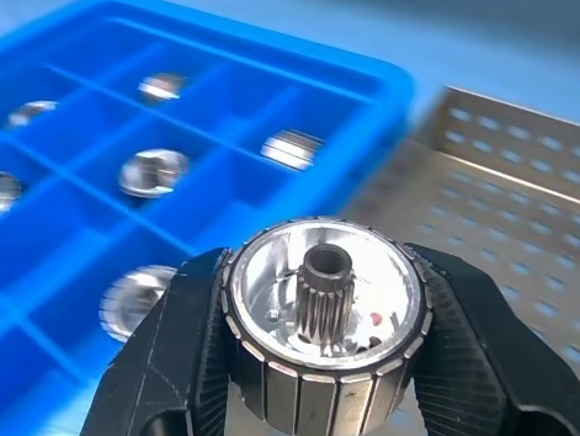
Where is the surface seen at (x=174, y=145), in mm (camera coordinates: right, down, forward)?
(-62, -39, 258)

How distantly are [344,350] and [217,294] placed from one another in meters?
0.021

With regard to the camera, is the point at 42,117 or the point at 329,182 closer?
the point at 329,182

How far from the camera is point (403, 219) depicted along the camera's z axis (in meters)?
0.260

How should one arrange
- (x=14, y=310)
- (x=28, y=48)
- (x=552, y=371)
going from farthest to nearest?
1. (x=28, y=48)
2. (x=14, y=310)
3. (x=552, y=371)

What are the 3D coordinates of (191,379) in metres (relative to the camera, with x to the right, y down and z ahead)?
(-0.012, 0.020, 0.061)

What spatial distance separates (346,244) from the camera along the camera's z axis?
0.087m

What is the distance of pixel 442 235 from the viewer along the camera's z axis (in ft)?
0.837

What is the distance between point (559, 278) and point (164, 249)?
0.185 m

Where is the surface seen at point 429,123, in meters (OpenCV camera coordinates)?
(0.077, -0.053, 0.274)

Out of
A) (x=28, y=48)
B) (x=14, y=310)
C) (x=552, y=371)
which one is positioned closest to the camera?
(x=552, y=371)

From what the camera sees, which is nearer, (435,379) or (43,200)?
(435,379)

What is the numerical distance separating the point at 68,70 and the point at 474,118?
0.248 metres

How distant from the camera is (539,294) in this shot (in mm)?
233

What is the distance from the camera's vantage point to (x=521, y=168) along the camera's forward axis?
0.265 metres

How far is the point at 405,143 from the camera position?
27.7cm

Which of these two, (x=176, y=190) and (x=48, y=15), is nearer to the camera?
(x=176, y=190)

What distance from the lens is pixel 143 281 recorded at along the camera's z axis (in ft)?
0.646

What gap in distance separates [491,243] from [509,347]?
20.0 centimetres

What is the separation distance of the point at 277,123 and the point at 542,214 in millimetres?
146

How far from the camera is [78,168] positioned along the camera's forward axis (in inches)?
9.04

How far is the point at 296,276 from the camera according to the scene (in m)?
0.084

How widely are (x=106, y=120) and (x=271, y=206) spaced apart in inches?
5.74
